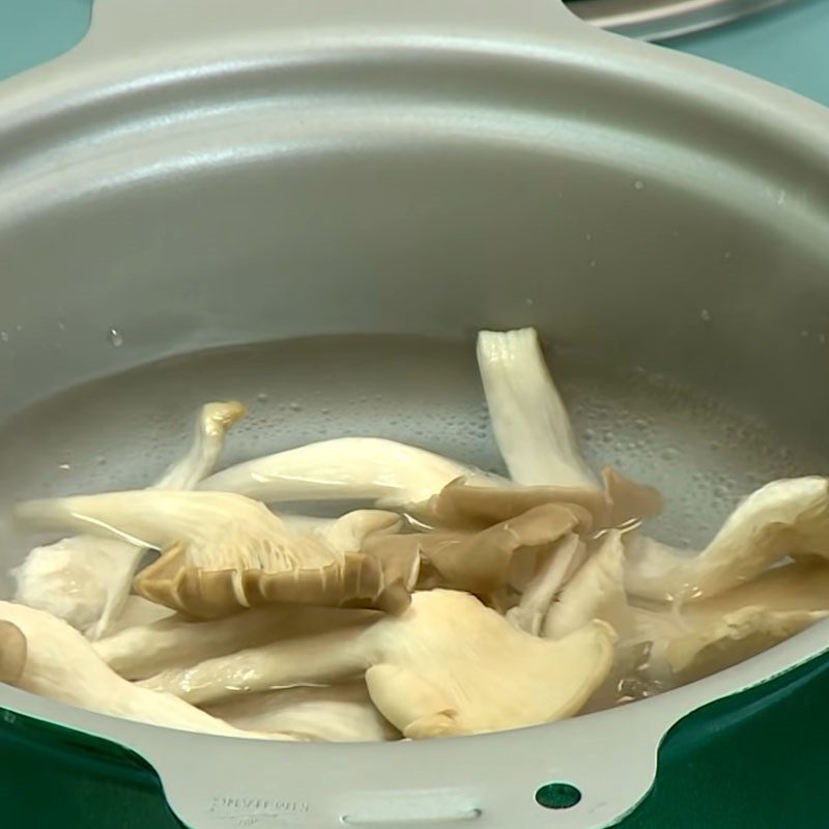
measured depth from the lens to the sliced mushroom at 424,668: 442 mm
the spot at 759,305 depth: 545 mm
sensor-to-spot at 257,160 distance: 569 mm
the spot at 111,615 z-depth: 503 mm
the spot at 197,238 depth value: 576 mm
